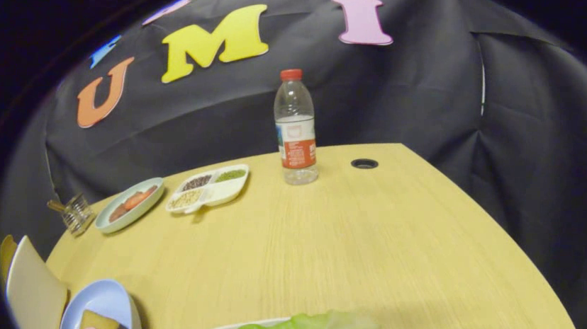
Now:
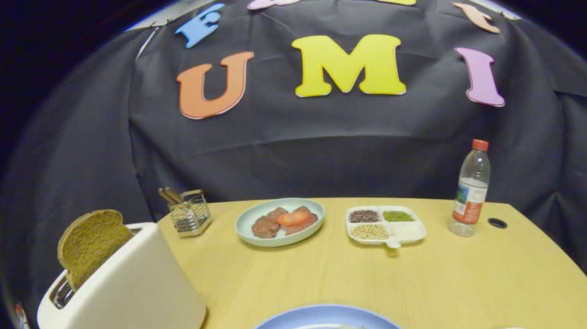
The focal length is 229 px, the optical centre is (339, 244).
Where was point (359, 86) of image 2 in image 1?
[219, 58]
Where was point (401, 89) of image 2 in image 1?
[263, 49]
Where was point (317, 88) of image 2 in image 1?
[180, 71]
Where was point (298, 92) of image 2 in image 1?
[163, 79]
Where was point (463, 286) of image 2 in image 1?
[249, 248]
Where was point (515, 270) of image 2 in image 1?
[353, 221]
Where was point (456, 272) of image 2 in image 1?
[253, 231]
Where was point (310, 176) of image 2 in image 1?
[179, 153]
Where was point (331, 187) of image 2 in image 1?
[198, 159]
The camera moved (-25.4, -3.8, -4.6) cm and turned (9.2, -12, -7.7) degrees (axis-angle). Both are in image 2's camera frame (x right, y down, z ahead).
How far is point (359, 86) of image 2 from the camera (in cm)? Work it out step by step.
In image 1: (219, 58)
Lens distortion: too large to triangulate
Depth ≈ 56.1 cm
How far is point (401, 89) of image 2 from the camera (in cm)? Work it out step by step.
In image 1: (263, 49)
Lens distortion: too large to triangulate
Depth ≈ 55.4 cm
